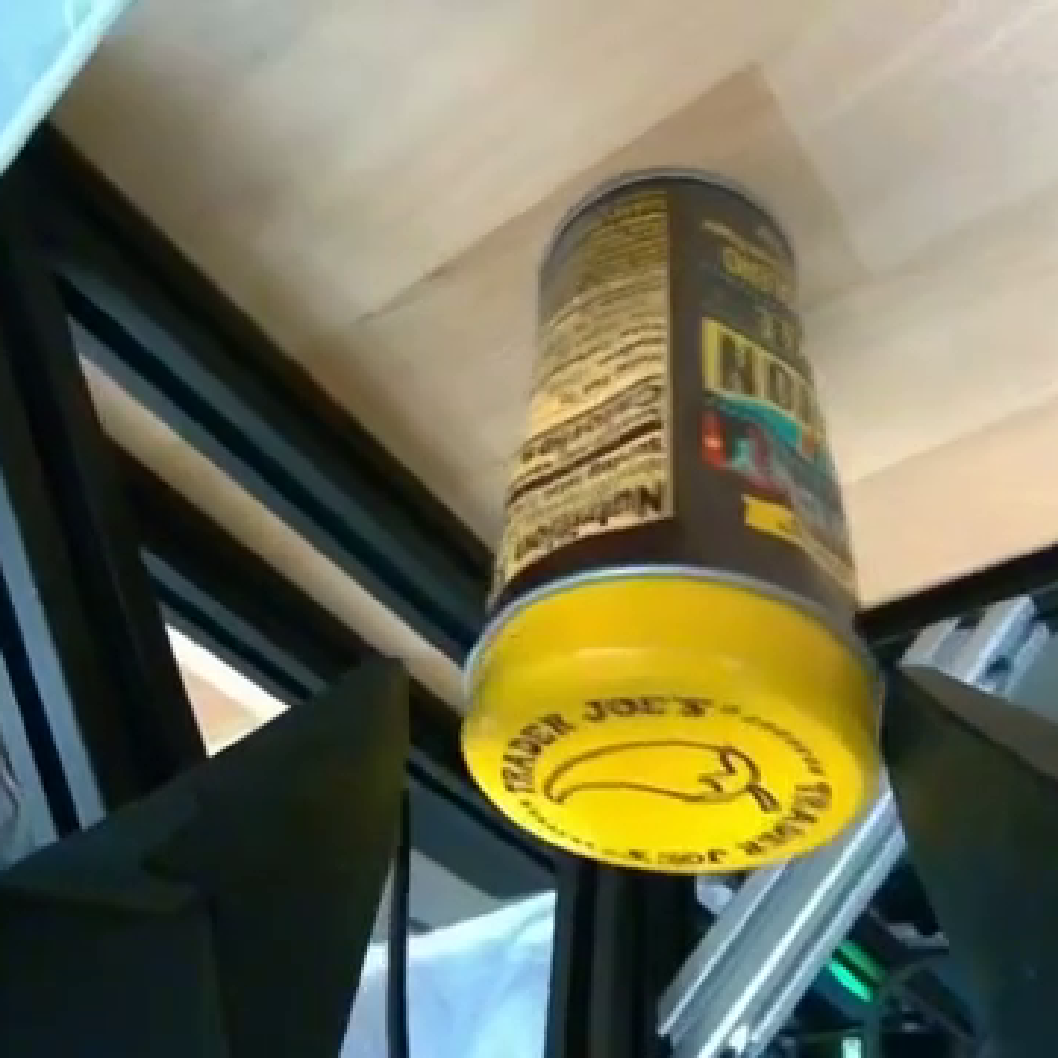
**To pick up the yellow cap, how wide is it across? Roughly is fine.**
Close to 47 mm.

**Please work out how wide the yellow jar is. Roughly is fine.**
That'd be about 46 mm.

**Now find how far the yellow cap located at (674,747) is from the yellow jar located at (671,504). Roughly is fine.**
Around 29 mm.

